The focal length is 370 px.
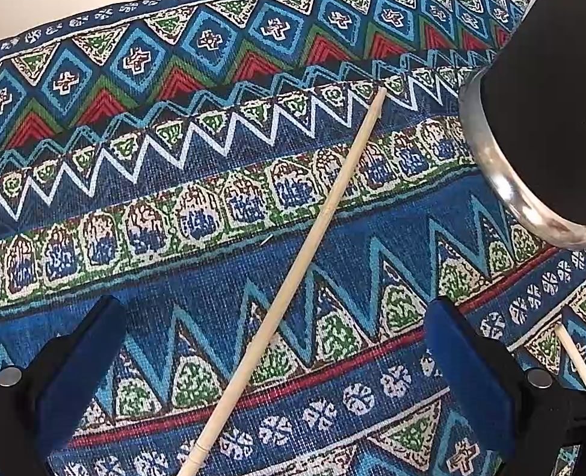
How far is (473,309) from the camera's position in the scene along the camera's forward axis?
131 millimetres

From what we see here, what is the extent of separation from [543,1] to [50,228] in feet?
0.706

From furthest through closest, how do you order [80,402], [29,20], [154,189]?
1. [29,20]
2. [154,189]
3. [80,402]

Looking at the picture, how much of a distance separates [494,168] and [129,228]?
15.6 centimetres

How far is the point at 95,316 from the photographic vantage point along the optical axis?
0.094 m

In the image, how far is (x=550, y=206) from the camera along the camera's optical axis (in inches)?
5.52

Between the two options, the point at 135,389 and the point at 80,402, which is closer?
the point at 80,402

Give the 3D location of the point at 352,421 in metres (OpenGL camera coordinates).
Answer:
(0.020, -0.062, -0.113)

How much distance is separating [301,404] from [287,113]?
0.113 metres

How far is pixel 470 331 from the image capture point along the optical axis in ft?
0.306

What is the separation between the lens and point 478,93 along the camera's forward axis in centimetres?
16.0

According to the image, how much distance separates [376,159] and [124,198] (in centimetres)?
10.1

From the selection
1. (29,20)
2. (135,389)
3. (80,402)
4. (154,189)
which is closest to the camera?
(80,402)

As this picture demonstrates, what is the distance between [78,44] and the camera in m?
0.146

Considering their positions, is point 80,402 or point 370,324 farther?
point 370,324

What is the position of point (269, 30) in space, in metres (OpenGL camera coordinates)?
(-0.011, 0.104, -0.166)

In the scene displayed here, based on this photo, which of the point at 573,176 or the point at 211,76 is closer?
the point at 573,176

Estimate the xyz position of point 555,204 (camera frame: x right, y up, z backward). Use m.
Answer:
(0.120, 0.011, -0.137)

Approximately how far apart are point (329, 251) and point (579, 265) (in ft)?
0.435

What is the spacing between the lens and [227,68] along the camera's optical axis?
0.156 metres

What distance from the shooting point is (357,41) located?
17.3cm

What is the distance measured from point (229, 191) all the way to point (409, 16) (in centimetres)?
15.7

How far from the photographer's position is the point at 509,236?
14.5 centimetres
